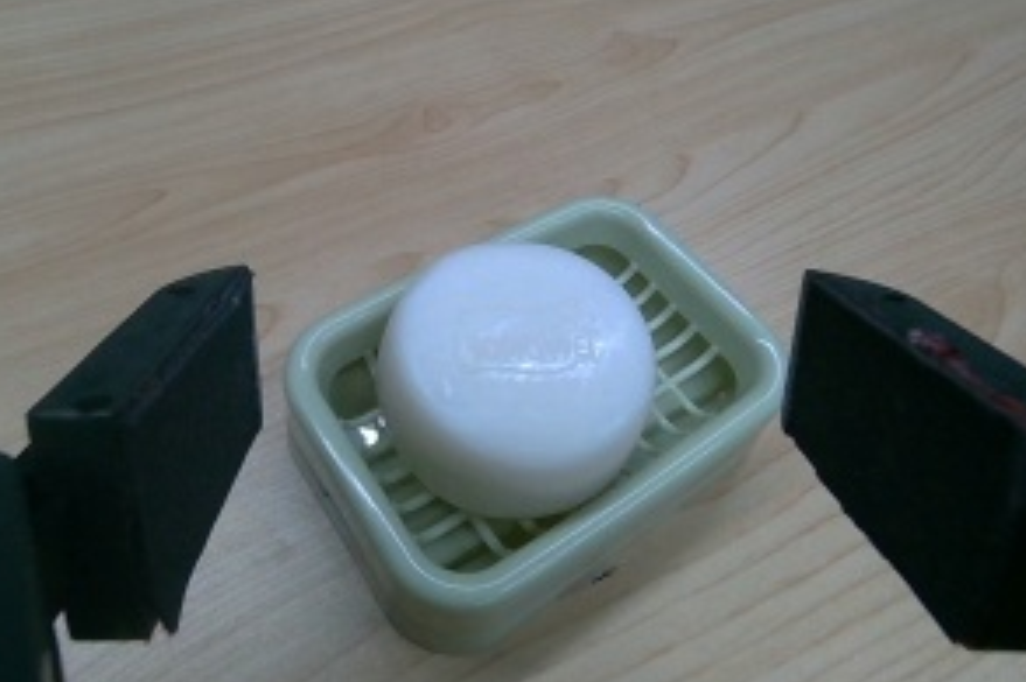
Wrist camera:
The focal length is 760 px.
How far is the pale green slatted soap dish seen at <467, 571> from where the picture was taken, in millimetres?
Approx. 175 millimetres
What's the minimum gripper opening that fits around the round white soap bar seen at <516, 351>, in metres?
Approx. 0.063 metres
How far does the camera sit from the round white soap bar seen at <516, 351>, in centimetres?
Approx. 17.4 centimetres
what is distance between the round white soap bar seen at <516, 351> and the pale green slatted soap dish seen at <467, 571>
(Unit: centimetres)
Approx. 5.2 centimetres
